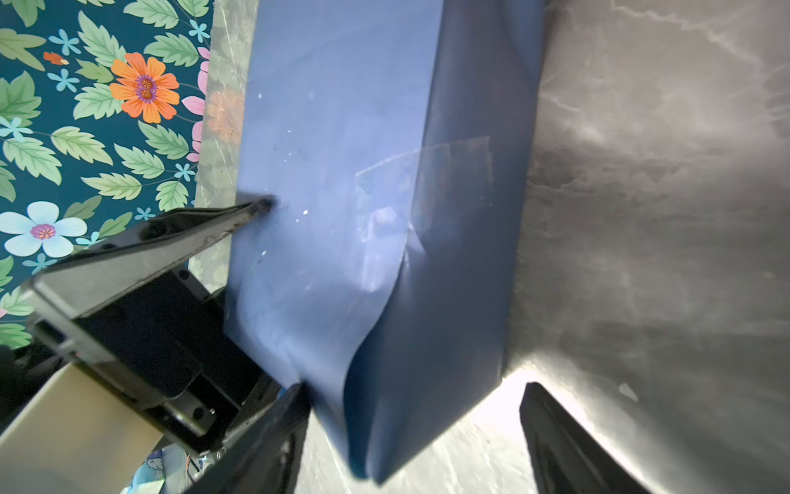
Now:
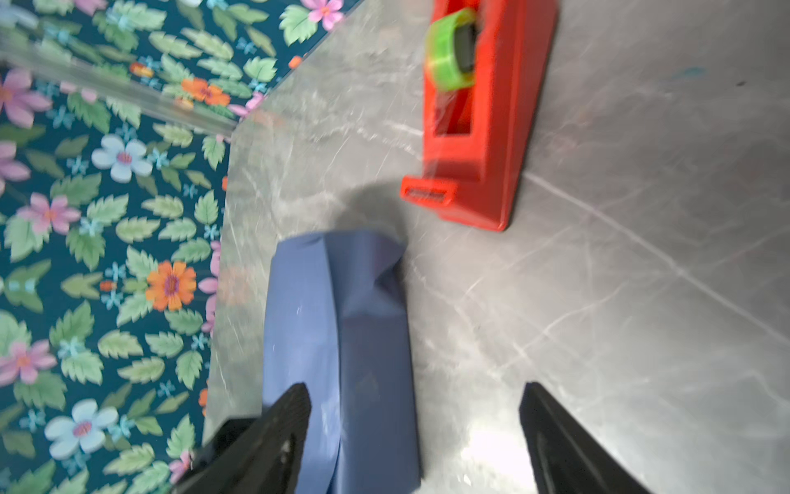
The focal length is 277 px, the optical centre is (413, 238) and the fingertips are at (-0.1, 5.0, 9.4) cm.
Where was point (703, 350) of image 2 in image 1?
out of view
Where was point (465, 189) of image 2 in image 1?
out of view
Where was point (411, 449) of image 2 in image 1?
[499, 316]
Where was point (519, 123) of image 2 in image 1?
out of view
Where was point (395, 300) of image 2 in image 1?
[535, 33]
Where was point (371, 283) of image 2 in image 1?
out of view
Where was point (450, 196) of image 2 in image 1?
out of view
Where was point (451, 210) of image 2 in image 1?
out of view
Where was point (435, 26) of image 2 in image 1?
out of view
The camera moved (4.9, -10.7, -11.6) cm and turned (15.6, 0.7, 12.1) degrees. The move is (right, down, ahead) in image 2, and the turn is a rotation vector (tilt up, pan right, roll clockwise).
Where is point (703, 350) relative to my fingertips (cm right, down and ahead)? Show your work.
Match in image 1: out of view, so can't triangulate
Depth: about 13.3 cm
Right of the camera: about 14.0 cm
Down from the camera: about 5.1 cm
Offset = (right, down, depth) - fingertips = (14.0, 5.1, 13.3) - (-0.1, 5.0, 9.4) = (14.1, 0.1, 3.9) cm
Between the fingers? no
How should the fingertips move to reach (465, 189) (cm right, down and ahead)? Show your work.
Match in image 1: out of view, so can't triangulate
Depth: about 16.1 cm
Right of the camera = (x - centre x) * depth / focal length = (465 - 413) * 16.1 / 277 = 3.0 cm
Down from the camera = (y - centre y) * depth / focal length = (189 - 238) * 16.1 / 277 = -2.8 cm
Offset = (right, down, depth) - fingertips = (3.0, -2.8, 16.1) - (-0.1, 5.0, 9.4) = (3.1, -7.8, 6.7) cm
Between the fingers? no
